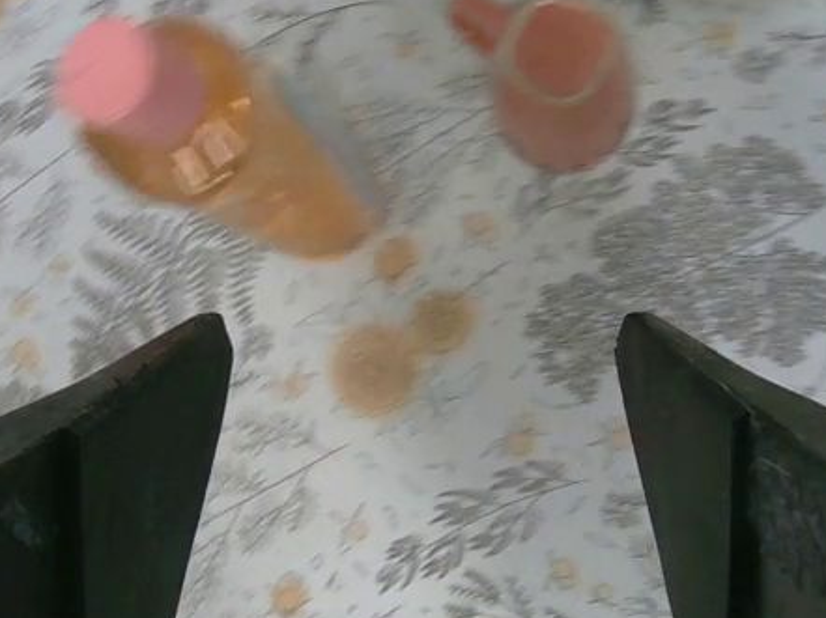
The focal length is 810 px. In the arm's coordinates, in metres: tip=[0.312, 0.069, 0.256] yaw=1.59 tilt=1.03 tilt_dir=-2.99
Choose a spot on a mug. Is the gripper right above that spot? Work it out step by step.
Mug: at (557, 79)
Where the gripper would land: (543, 343)
Offset right in the picture ≈ 0.016 m
Offset up in the picture ≈ 0.099 m
Picture right, in the arm's axes = (cos(yaw), sin(yaw)) = (cos(1.59), sin(1.59)) = (-0.019, 1.000)
Picture up, in the arm's axes = (-sin(yaw), cos(yaw)) = (-1.000, -0.019)
Move = offset right × picture right + offset up × picture up = 0.016 × (-0.019, 1.000) + 0.099 × (-1.000, -0.019) = (-0.099, 0.014) m
Target = tip + move = (0.312, 0.069) + (-0.099, 0.014) = (0.213, 0.083) m
Distance to move = √((-0.099)² + 0.014²) = 0.100 m
Lined up (within 0.02 m)? 0.100 ≥ 0.02, so no
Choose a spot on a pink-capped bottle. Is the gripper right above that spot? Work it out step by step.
Pink-capped bottle: at (208, 140)
Where the gripper would land: (543, 343)
Offset right in the picture ≈ -0.082 m
Offset up in the picture ≈ 0.059 m
Picture right, in the arm's axes = (cos(yaw), sin(yaw)) = (cos(1.59), sin(1.59)) = (-0.019, 1.000)
Picture up, in the arm's axes = (-sin(yaw), cos(yaw)) = (-1.000, -0.019)
Move = offset right × picture right + offset up × picture up = -0.082 × (-0.019, 1.000) + 0.059 × (-1.000, -0.019) = (-0.057, -0.083) m
Target = tip + move = (0.312, 0.069) + (-0.057, -0.083) = (0.255, -0.014) m
Distance to move = √((-0.057)² + (-0.083)²) = 0.101 m
Lined up (within 0.02 m)? 0.101 ≥ 0.02, so no
